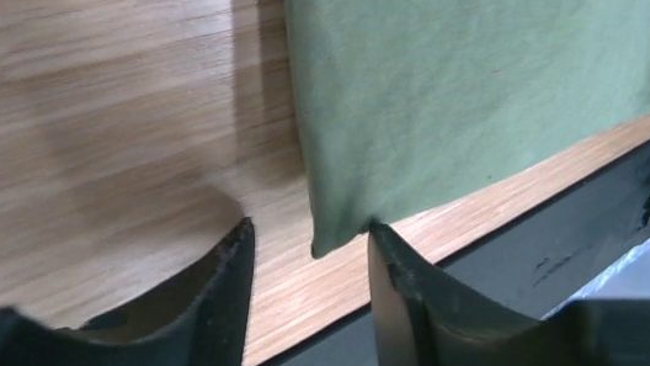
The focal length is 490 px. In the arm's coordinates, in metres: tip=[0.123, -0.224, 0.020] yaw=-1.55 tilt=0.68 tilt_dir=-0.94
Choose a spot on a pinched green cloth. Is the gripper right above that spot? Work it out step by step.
Pinched green cloth: at (486, 19)
Where the gripper would land: (292, 209)
Gap right in the image: about 0.078 m
Gap up in the image: about 0.053 m
Image right, in the arm's axes = (cos(yaw), sin(yaw)) = (cos(-1.55), sin(-1.55)) = (0.021, -1.000)
Image up, in the arm's axes = (-sin(yaw), cos(yaw)) = (1.000, 0.021)
Move = gap right * image right + gap up * image up = 0.078 * (0.021, -1.000) + 0.053 * (1.000, 0.021) = (0.055, -0.077) m
Target = tip + move = (0.123, -0.224) + (0.055, -0.077) = (0.178, -0.301) m
Distance to move = sqrt(0.055^2 + (-0.077)^2) = 0.095 m
Lined up (within 0.02 m)? 0.095 >= 0.02, so no
